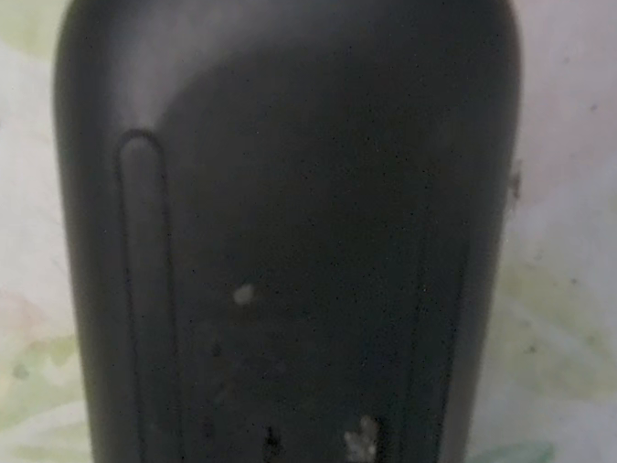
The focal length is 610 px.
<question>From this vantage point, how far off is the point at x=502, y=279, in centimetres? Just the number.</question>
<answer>10.8</answer>
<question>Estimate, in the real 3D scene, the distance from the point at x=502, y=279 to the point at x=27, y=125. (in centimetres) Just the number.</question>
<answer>7.9</answer>
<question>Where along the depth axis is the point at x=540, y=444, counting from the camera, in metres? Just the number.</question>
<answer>0.115</answer>
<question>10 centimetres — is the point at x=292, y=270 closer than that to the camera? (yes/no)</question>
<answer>yes</answer>
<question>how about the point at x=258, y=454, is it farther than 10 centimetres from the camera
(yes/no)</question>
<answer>no</answer>
